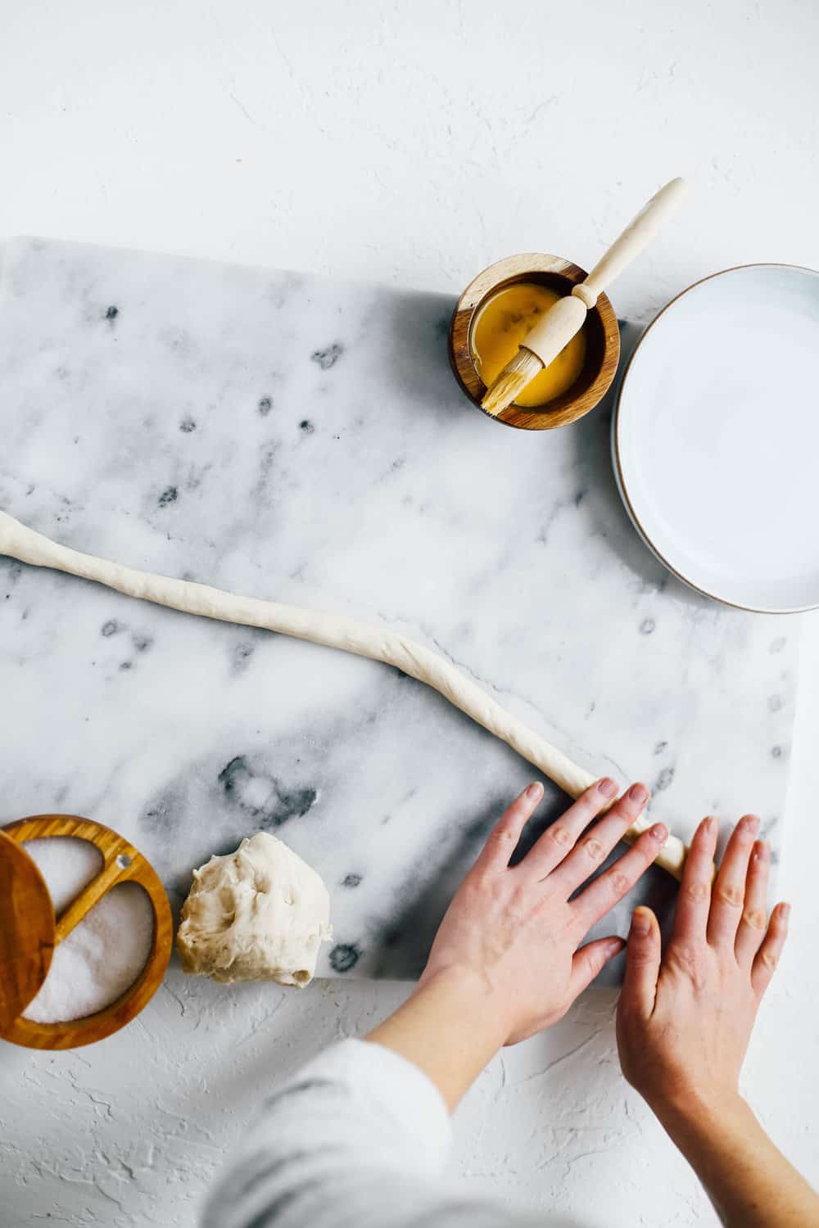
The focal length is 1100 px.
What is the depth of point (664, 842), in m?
0.679
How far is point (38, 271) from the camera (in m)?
0.658
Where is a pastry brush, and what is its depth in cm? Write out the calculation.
Pixel: (580, 302)
Opposite edges: (486, 410), (683, 182)
Span in pixels = sqrt((683 - 486)**2 + (410 - 182)**2) = 301 px
Real span ~ 17.0 cm
Depth = focal length * real span / span in pixels = 1100 * 17.0 / 301 = 62.1 cm
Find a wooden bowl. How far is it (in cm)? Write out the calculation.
Pixel: (592, 328)
Opposite edges: (477, 274), (595, 405)
Span in pixels = sqrt((595 - 477)**2 + (405 - 274)**2) = 176 px
Real span ~ 10.3 cm
Depth = focal length * real span / span in pixels = 1100 * 10.3 / 176 = 64.4 cm
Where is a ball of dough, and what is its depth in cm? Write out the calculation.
Pixel: (255, 916)
Opposite edges: (181, 955), (321, 879)
Span in pixels = sqrt((321 - 181)**2 + (955 - 879)**2) = 159 px
Real span ~ 9.0 cm
Depth = focal length * real span / span in pixels = 1100 * 9.0 / 159 = 62.3 cm
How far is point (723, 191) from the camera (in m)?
0.722
